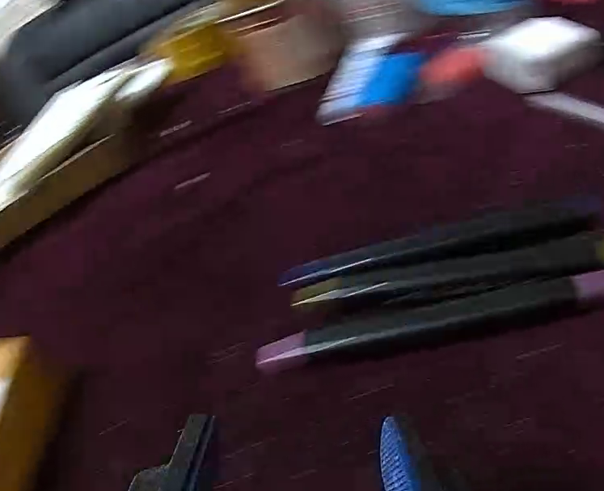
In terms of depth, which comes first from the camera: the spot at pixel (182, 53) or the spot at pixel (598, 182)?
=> the spot at pixel (598, 182)
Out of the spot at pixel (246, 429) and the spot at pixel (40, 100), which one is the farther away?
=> the spot at pixel (40, 100)
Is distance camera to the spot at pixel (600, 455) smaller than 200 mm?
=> yep
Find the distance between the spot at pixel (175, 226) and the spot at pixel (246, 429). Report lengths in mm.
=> ~165 mm
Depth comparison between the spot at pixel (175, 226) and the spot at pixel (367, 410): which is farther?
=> the spot at pixel (175, 226)
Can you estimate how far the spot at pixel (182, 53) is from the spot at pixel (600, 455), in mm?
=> ~530 mm
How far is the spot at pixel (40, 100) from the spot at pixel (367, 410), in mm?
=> ~1696 mm
